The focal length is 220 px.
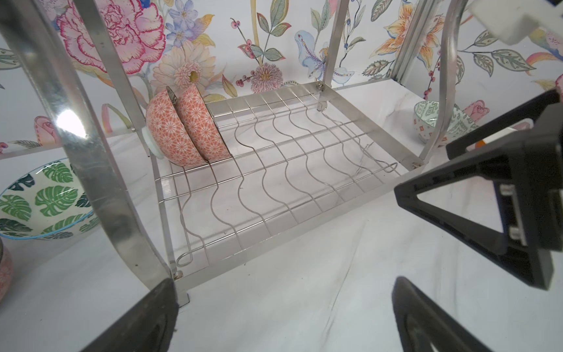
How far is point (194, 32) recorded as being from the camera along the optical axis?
0.430 metres

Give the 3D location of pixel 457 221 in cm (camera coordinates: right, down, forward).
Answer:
(9.5, 2.3, 11.8)

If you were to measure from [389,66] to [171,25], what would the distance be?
2.121 ft

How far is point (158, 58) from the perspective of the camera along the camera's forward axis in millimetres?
431

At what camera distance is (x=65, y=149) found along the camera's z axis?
13.4 centimetres

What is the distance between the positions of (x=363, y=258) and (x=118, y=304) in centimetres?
29.9

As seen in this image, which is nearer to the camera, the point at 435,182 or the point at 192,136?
the point at 435,182

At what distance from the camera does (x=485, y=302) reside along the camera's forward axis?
10.84 inches

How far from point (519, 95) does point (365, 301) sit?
23.31 inches

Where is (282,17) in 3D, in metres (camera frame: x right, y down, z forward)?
(0.004, -0.337, 0.486)

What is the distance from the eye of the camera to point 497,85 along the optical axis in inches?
20.43

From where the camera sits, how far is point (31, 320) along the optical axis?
0.243 metres

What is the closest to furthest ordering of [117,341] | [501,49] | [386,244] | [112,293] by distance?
[117,341] → [112,293] → [386,244] → [501,49]

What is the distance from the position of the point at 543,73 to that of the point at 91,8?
0.799 m

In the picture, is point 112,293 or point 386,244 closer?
point 112,293

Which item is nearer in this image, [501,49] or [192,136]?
[192,136]

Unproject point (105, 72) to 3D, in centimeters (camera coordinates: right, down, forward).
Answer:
(-32.6, -18.1, 40.8)

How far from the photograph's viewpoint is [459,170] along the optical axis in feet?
0.334

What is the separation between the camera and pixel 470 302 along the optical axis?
274mm

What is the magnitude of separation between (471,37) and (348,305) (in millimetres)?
682

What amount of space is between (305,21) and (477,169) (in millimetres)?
545

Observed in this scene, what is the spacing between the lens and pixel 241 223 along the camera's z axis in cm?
32.5

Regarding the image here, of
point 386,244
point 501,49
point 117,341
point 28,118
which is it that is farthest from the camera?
point 501,49
